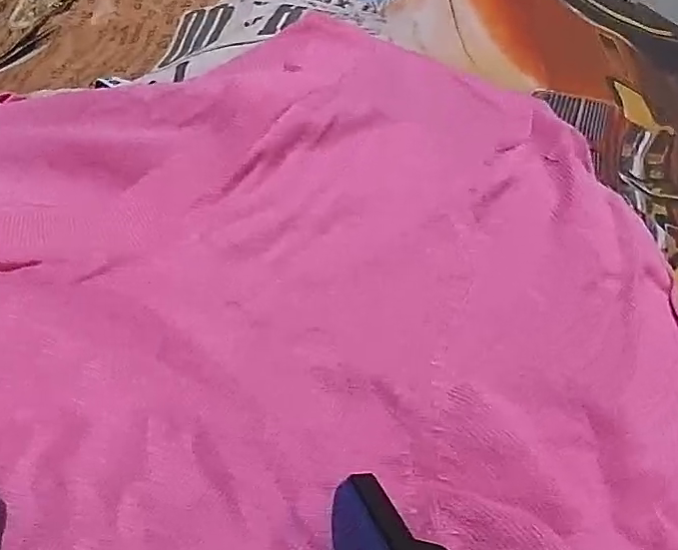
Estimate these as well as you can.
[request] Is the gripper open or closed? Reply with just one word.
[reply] Open
[request] Any idea how far the pink cardigan @ 228,313 is from the point at 342,304? Answer in mm.
[reply] about 27 mm
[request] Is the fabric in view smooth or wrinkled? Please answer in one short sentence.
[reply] The fabric is wrinkled.
[request] If you measured straight from the point at 530,484 to the point at 536,280 with a ruler, what would you get? Answer in mm.
[reply] about 50 mm
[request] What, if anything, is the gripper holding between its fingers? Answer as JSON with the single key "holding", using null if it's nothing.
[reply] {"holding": null}
